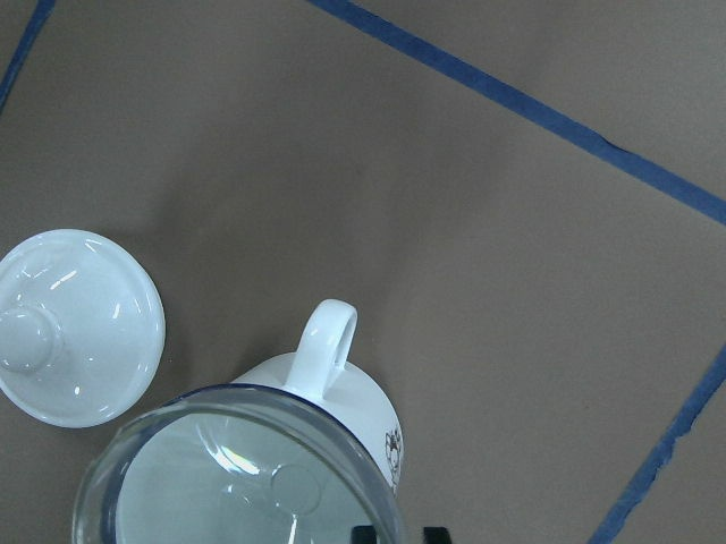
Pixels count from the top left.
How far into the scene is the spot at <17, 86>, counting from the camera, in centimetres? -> Approx. 28.8 cm.
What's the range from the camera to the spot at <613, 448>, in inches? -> Approx. 9.9 in.
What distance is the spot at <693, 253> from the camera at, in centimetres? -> Approx. 24.2 cm.
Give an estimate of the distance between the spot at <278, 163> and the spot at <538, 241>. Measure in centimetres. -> Approx. 13.4 cm.
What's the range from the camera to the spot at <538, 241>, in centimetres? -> Approx. 25.2 cm.
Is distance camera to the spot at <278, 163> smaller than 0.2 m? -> No.
